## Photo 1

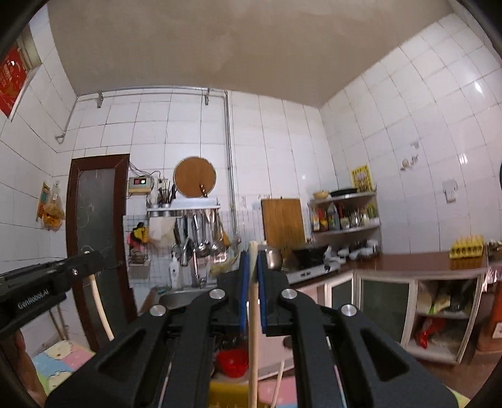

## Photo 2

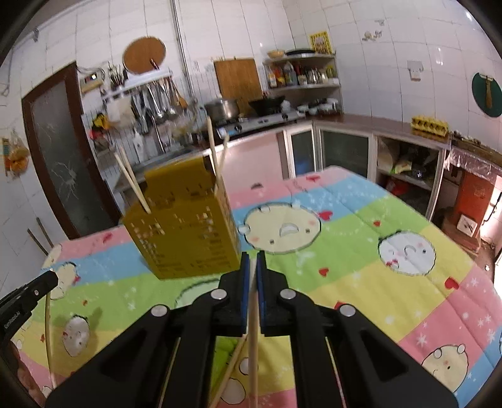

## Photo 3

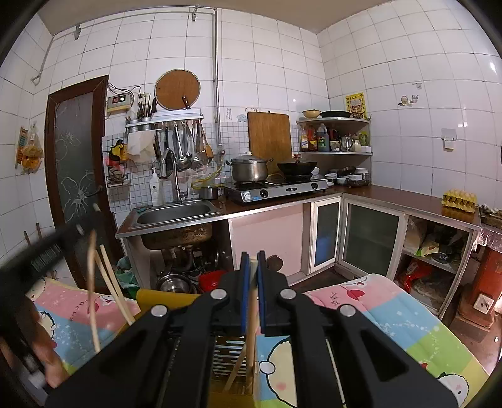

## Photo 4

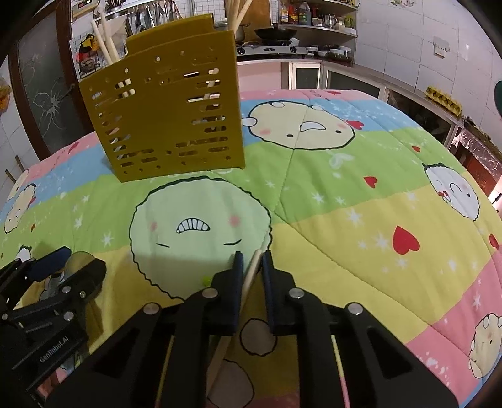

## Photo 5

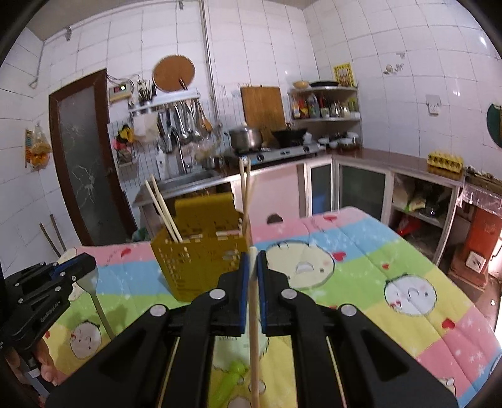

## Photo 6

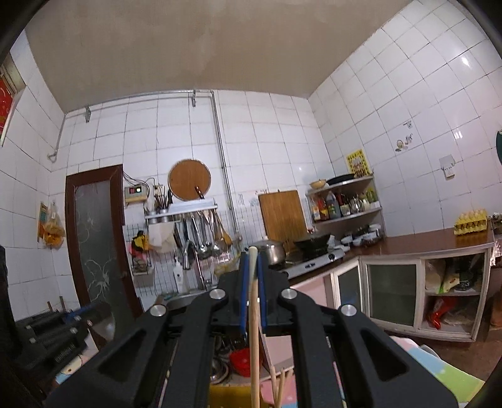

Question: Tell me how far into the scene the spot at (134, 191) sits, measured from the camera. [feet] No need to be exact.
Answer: 4 feet

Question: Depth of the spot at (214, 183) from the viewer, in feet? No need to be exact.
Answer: 5 feet

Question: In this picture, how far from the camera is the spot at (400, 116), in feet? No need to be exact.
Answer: 4 feet

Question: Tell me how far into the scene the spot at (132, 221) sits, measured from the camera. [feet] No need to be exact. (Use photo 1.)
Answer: 4 feet

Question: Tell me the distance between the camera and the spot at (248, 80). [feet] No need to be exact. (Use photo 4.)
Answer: 3 feet

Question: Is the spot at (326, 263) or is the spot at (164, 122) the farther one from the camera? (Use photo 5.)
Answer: The spot at (164, 122)

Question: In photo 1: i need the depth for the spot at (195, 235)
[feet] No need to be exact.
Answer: 5 feet

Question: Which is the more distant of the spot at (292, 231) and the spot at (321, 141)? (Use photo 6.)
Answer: The spot at (321, 141)

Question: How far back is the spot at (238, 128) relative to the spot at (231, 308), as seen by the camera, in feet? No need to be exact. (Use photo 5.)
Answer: 4 feet

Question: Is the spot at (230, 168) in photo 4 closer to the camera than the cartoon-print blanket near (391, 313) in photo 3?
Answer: Yep

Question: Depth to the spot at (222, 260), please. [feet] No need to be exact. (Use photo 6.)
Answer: 5 feet

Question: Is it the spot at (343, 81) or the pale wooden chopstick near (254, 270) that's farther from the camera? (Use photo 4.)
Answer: The spot at (343, 81)

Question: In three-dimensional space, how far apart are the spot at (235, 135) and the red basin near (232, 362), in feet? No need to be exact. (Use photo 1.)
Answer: 6 feet

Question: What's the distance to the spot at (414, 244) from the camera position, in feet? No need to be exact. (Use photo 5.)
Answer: 3 feet

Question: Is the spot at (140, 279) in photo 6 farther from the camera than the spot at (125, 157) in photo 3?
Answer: Yep

